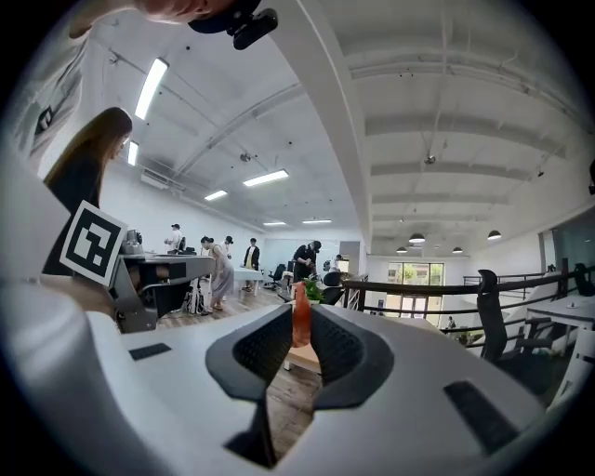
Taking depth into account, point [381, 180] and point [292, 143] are two hundred eighty-eight centimetres apart.
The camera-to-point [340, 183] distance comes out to four hundred thirty-seven centimetres.
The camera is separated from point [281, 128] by two hundred fifty-nine centimetres.
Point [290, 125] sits two hundred fifty centimetres from the camera.
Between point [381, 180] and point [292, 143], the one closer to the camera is point [292, 143].
